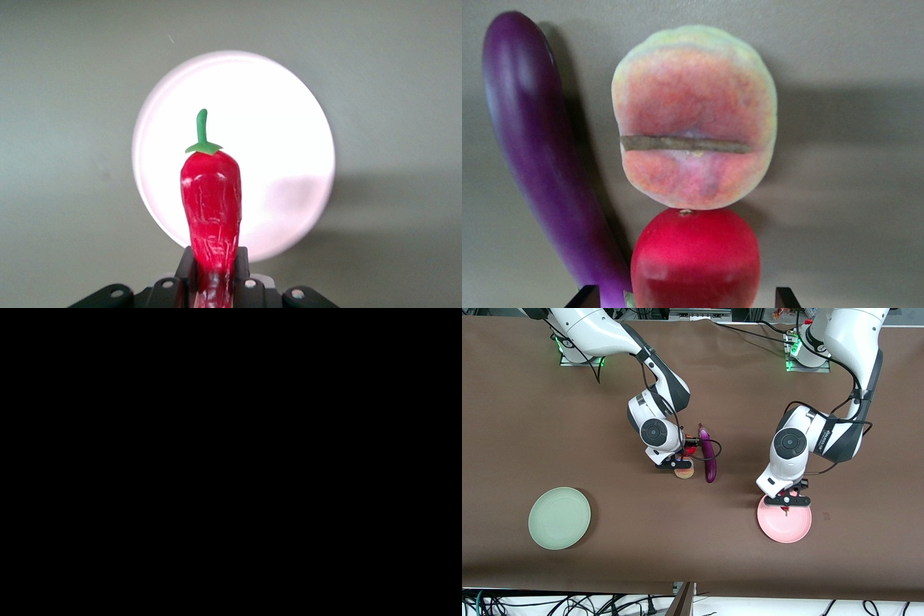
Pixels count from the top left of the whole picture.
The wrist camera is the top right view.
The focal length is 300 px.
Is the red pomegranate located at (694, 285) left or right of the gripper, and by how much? right 0.3cm
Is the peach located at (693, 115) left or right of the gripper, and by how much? right 0.4cm
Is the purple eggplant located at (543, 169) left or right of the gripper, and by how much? left 8.6cm
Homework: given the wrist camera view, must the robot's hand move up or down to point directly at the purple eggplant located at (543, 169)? up
